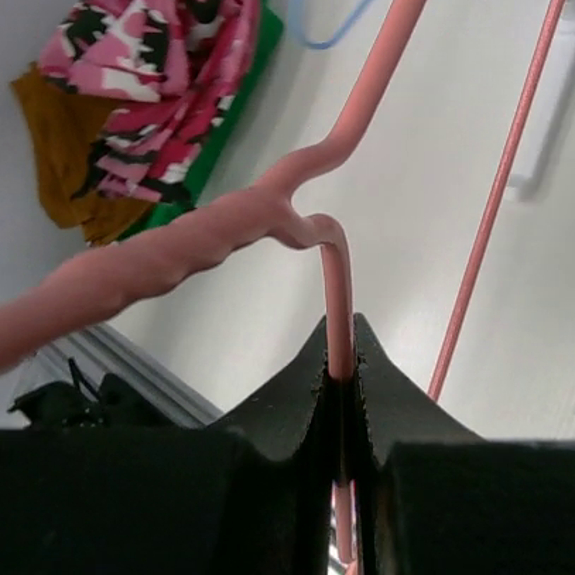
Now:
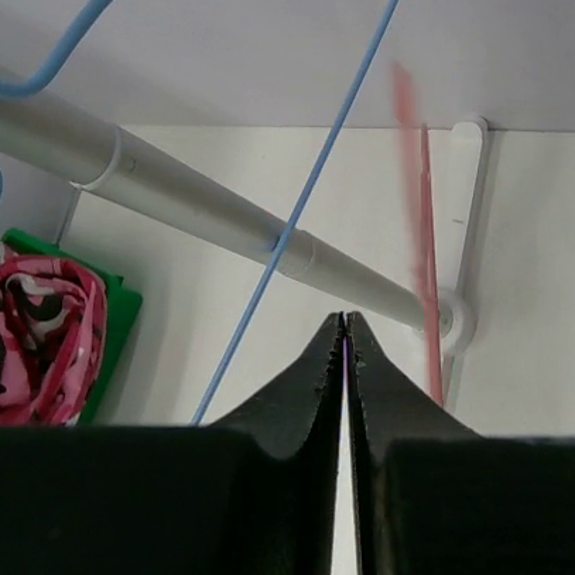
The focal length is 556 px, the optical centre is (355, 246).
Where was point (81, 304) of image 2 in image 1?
[238, 5]
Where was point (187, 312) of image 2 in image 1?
[327, 33]
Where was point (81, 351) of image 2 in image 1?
[238, 42]
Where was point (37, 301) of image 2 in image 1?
out of view
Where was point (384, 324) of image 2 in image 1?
[522, 22]
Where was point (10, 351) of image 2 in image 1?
[176, 39]
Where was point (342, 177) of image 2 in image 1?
out of view
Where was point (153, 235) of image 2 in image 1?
out of view
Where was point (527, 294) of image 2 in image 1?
out of view
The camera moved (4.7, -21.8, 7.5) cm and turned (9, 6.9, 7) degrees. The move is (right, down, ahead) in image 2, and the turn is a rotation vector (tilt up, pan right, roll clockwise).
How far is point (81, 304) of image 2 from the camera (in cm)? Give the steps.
In image 1: (238, 5)
Lens distortion: small
Corrected for the turn = (238, 5) rotated by (-9, -6.9, -7) degrees = (151, 116)
Parallax in y = 116 - 304 = -188 px
Pixels from centre = 116 - 246 = -130 px
Depth = (focal length * move down - pixels from centre * move ahead) / parallax = (556 * (-21.8) - (-130) * 7.5) / (-188) = (-12120.8 - (-975)) / (-188) = -11145.8 / (-188) = 59.3 cm
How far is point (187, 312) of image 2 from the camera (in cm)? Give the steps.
In image 1: (327, 33)
Lens distortion: small
Corrected for the turn = (327, 33) rotated by (-9, -6.9, -7) degrees = (242, 134)
Parallax in y = 134 - 312 = -178 px
Pixels from centre = 134 - 246 = -112 px
Depth = (focal length * move down - pixels from centre * move ahead) / parallax = (556 * (-21.8) - (-112) * 7.5) / (-178) = (-12120.8 - (-840)) / (-178) = -11280.8 / (-178) = 63.4 cm
